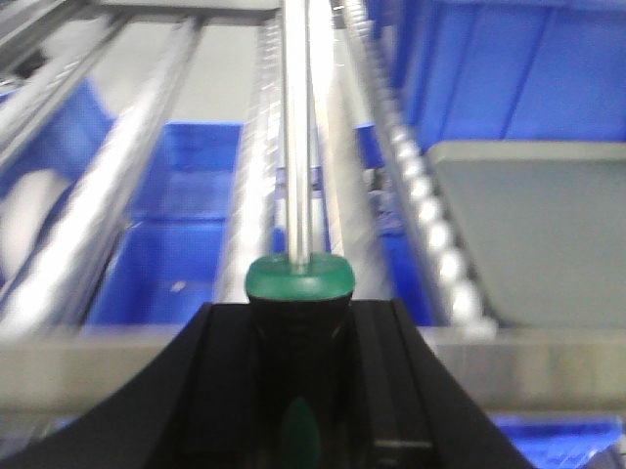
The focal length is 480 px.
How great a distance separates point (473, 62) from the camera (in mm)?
456

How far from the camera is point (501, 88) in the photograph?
473 millimetres

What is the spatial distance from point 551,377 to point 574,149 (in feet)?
0.981

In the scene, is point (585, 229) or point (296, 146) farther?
point (585, 229)

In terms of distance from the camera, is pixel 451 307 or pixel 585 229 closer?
pixel 451 307

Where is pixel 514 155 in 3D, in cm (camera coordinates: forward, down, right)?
(50.3, -6.0, 22.2)

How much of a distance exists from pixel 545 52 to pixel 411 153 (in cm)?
15.4

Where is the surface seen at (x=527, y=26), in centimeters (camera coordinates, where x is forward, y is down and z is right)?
(43.5, -16.8, 20.3)

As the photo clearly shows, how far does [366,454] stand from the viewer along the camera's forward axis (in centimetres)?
7.3

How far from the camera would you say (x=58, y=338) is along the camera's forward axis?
300 millimetres

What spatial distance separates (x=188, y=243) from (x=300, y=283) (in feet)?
3.223

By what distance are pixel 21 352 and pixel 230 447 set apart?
278 mm

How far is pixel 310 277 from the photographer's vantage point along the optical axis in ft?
0.322

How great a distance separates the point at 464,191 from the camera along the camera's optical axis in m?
0.456

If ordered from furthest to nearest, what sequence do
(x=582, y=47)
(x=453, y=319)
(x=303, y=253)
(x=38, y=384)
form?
(x=582, y=47) → (x=453, y=319) → (x=38, y=384) → (x=303, y=253)

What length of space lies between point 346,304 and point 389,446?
0.116 feet

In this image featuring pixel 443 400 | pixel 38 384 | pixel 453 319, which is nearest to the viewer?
pixel 443 400

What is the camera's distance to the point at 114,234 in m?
0.456

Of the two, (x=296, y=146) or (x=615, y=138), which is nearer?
(x=296, y=146)

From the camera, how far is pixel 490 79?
468 mm

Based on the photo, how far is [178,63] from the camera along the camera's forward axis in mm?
758

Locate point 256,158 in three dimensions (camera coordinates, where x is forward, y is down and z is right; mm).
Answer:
(513, -59, -48)

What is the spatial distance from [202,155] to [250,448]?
1225 mm
